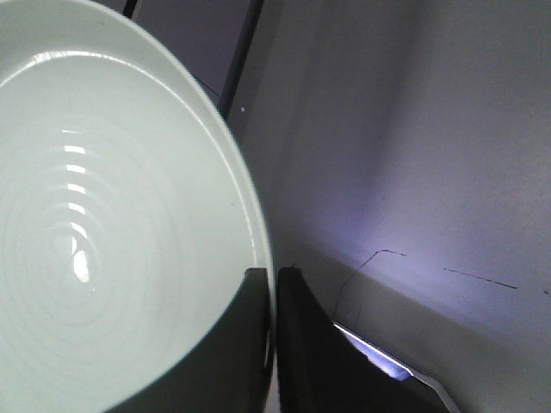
Depth reading at the surface at <258, 217>? Use cm. -> 12.3
depth from camera for the plate at <95, 224>
Use cm. -> 15.3
Please tell me the depth of the surface at <471, 45> as seen from the camera. Use cm. -> 111.4
